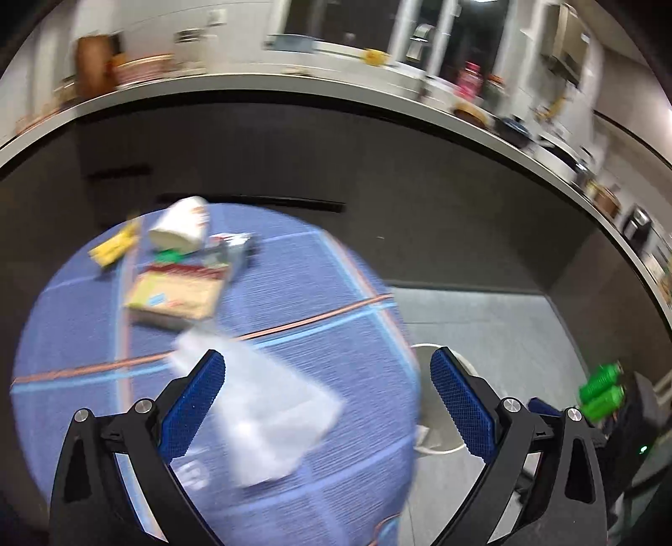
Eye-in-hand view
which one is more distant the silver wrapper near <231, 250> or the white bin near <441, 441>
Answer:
white bin
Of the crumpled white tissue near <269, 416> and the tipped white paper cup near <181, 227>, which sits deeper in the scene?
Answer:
tipped white paper cup
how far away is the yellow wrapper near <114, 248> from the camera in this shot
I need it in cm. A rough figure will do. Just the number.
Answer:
28
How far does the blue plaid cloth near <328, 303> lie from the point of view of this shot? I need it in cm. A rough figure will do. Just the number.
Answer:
32
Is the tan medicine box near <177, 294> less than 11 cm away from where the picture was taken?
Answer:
no
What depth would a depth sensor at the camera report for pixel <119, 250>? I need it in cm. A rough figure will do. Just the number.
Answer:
29
